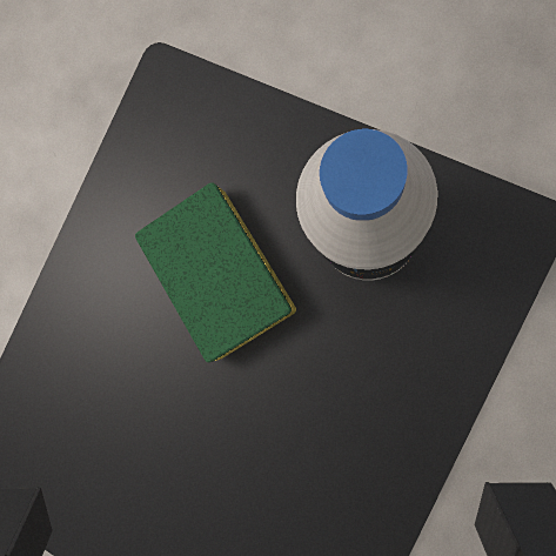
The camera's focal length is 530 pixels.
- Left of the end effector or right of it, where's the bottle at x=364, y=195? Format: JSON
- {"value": "right"}
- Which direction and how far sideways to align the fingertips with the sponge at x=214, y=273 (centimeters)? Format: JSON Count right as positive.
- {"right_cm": -2.8}
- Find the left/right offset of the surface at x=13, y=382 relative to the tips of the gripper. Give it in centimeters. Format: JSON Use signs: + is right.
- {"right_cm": -16.9}
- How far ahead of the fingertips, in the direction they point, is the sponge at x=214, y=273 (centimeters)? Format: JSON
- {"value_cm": 19.9}
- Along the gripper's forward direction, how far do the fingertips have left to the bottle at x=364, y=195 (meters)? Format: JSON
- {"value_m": 0.094}
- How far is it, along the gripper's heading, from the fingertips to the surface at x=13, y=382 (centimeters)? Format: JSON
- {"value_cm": 21.1}
